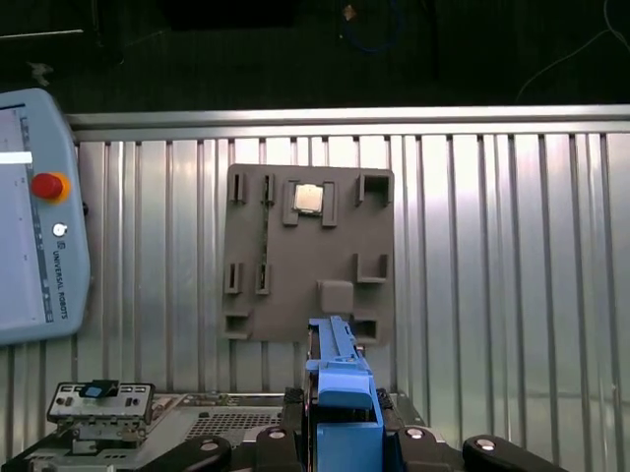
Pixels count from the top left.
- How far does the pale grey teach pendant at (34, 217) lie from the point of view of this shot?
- about 45.0 centimetres
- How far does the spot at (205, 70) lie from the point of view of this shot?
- about 132.7 centimetres
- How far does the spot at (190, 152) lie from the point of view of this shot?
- about 49.2 centimetres
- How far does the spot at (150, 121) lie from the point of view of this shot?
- about 49.2 centimetres
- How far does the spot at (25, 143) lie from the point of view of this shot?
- about 45.1 centimetres
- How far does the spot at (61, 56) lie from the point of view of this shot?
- about 132.1 centimetres
